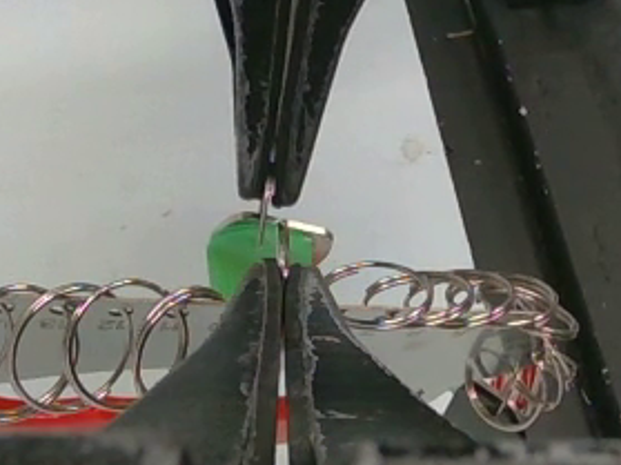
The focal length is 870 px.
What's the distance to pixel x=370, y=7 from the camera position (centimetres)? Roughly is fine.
Close to 46cm.
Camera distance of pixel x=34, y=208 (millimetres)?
Looks like 407mm.
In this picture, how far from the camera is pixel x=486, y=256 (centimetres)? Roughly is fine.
It's roughly 40cm from the lens.
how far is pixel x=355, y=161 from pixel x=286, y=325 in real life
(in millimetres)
Straight line: 308mm.
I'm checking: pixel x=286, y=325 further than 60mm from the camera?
Yes.
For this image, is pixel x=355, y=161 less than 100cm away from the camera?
Yes.
